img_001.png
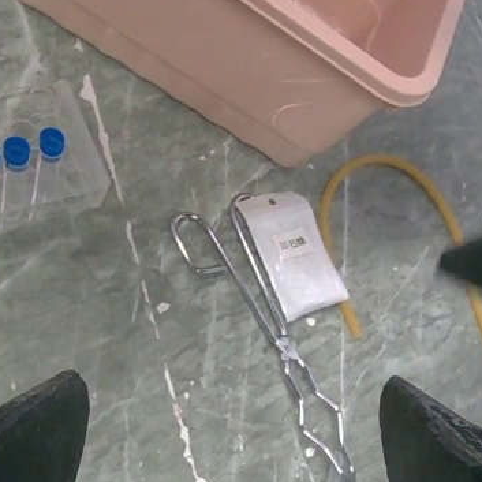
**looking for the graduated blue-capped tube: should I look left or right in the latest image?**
left

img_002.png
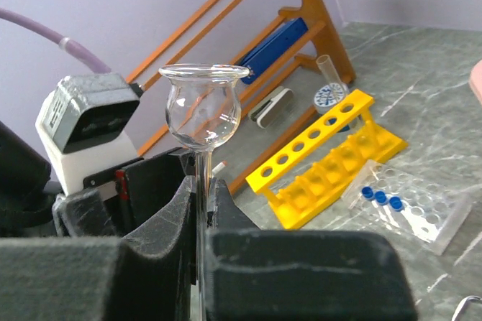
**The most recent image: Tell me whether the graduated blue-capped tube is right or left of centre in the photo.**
right

